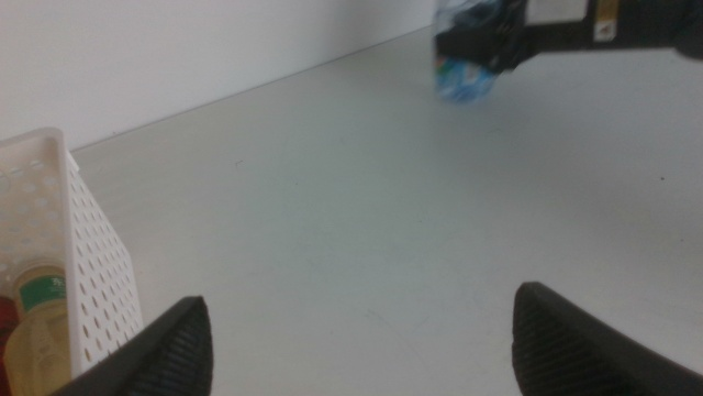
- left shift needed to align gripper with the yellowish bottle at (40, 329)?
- Yes.
